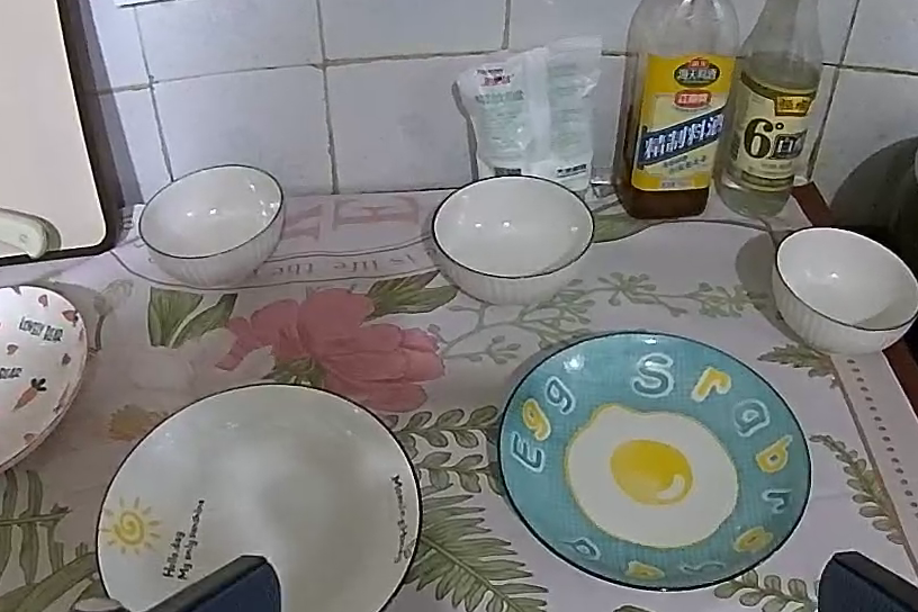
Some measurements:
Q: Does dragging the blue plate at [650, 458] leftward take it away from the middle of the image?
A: no
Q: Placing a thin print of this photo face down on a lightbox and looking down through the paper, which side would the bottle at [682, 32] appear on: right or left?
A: left
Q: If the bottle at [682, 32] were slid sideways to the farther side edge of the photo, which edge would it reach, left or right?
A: left
